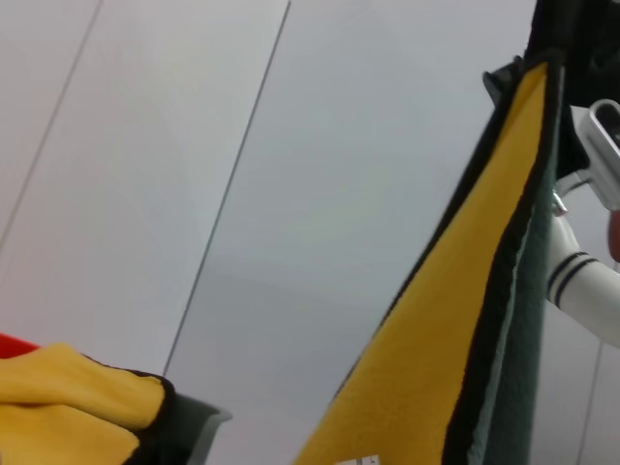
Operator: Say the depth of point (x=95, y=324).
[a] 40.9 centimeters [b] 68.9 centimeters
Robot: [b] 68.9 centimeters
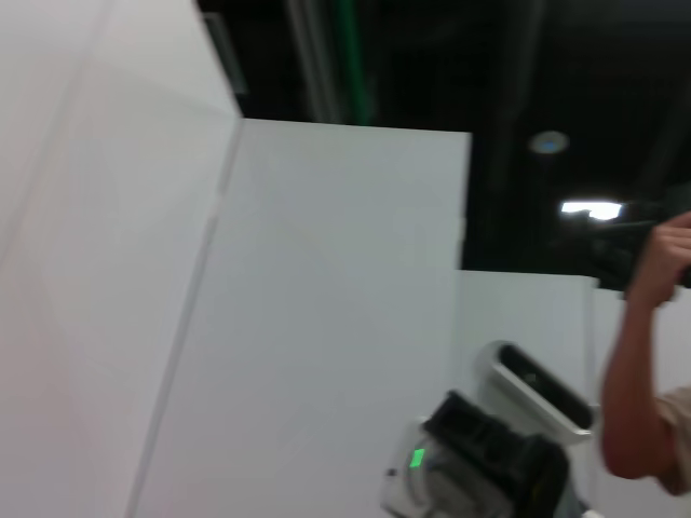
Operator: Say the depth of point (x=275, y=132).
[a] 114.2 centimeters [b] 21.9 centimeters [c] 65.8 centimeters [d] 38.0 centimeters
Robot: [a] 114.2 centimeters
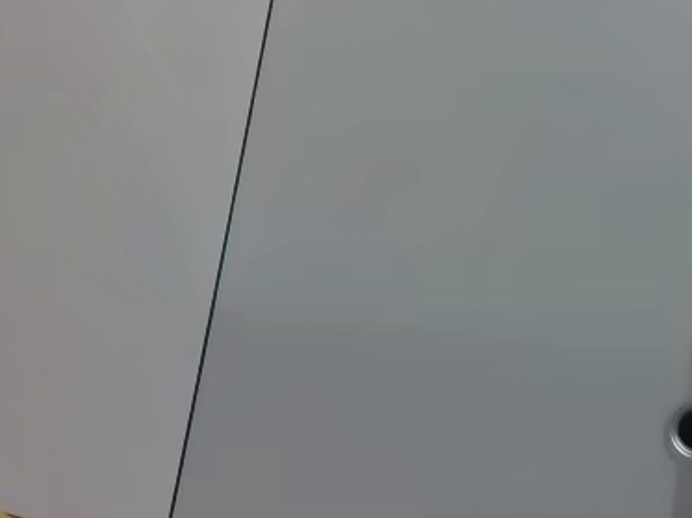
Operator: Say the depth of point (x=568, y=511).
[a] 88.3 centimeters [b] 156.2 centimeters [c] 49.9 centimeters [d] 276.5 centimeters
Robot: [a] 88.3 centimeters
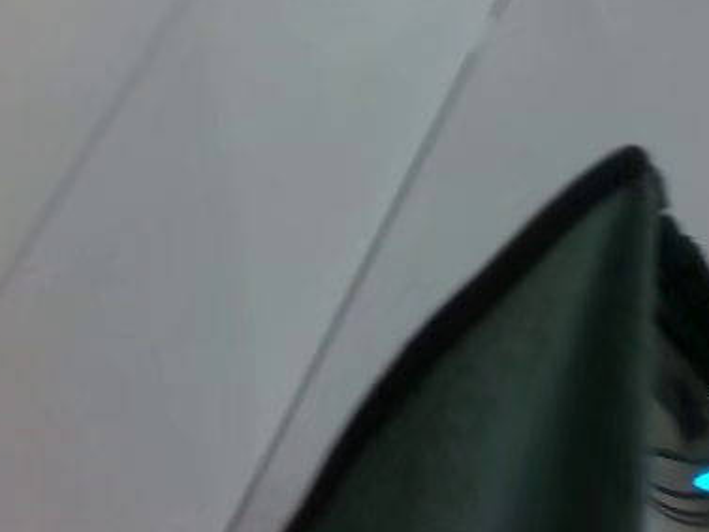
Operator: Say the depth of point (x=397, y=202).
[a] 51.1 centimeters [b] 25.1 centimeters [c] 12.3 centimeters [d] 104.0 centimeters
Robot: [d] 104.0 centimeters
